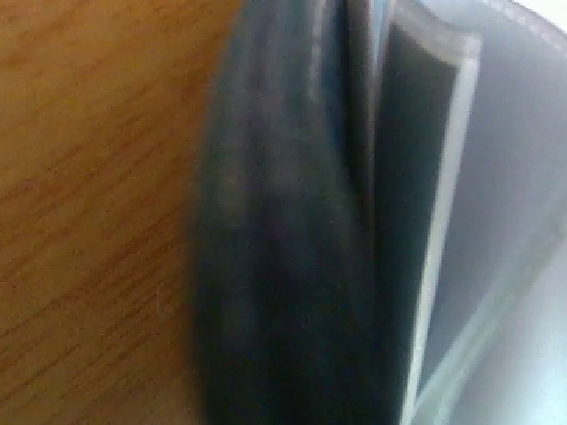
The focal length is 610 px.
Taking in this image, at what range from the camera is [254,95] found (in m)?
0.073

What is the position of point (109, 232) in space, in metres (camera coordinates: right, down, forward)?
(-0.018, 0.002, 0.067)

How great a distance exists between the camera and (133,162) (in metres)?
0.066

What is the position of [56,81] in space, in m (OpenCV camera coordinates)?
(-0.019, -0.011, 0.056)

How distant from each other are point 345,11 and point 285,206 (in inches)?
1.00

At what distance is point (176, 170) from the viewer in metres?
0.071

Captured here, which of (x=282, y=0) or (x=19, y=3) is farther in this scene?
(x=282, y=0)

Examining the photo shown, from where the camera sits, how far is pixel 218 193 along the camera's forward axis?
0.073m

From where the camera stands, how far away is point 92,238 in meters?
0.066

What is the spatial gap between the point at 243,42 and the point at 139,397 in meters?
0.047

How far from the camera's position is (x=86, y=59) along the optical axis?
0.188ft

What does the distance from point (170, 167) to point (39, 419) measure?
0.103 ft

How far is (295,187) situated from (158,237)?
17mm

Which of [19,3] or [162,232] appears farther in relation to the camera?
[162,232]

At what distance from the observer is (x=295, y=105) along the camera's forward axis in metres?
0.073

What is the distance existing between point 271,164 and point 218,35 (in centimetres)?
1.5

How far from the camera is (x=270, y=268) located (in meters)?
0.072

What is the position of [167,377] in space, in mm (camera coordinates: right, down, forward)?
(-16, 23, 84)

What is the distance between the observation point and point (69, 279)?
65 millimetres
